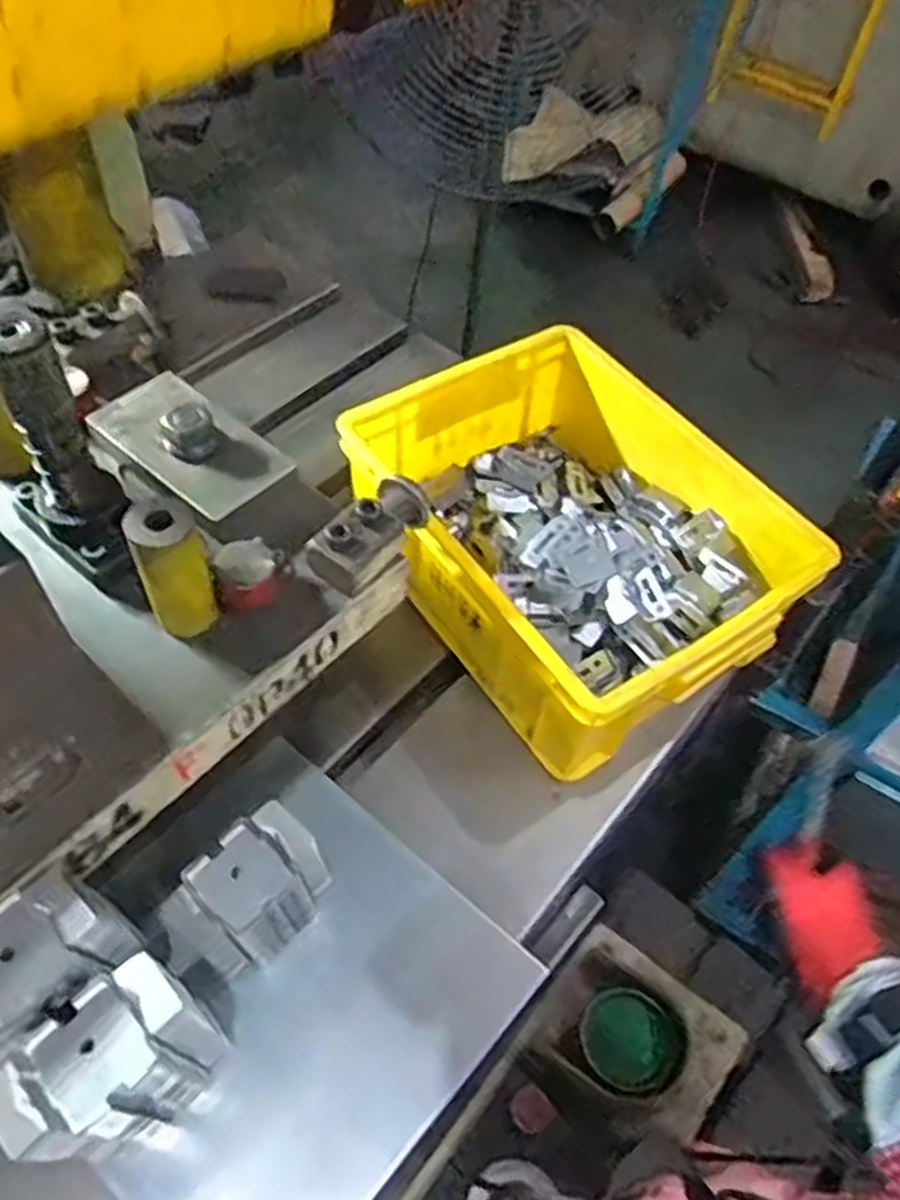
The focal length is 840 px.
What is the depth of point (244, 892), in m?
0.504
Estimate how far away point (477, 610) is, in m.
0.652
